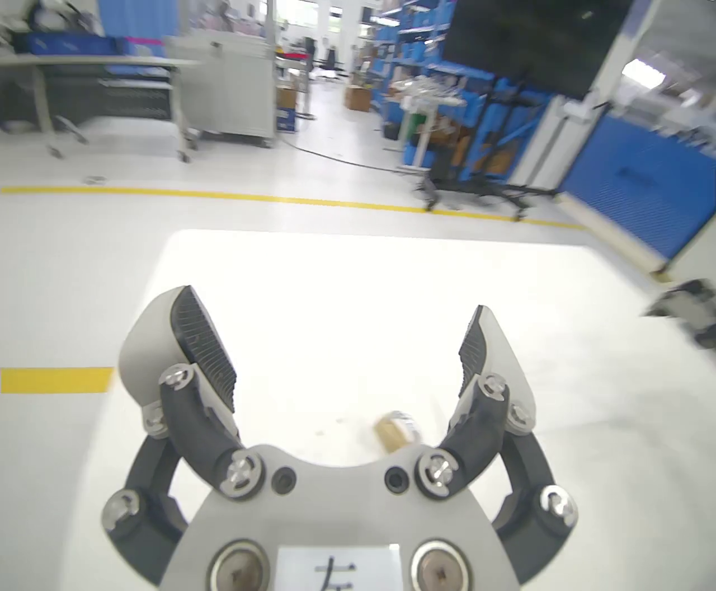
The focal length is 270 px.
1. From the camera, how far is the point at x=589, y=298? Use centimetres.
Roughly 51.7 cm from the viewpoint.
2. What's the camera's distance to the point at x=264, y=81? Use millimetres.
That's 2495 mm.
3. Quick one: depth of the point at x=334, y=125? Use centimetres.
About 402.2 cm.
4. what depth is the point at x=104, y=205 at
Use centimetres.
154.0 cm, roughly.
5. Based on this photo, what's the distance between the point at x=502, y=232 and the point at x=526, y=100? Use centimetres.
Approximately 122.4 cm.
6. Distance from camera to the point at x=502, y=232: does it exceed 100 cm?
yes
